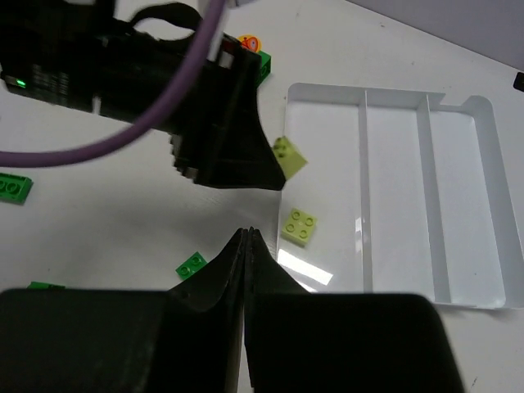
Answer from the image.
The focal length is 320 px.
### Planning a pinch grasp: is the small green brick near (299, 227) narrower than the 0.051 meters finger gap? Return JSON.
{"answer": true}

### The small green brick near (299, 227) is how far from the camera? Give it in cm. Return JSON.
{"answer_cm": 36.3}

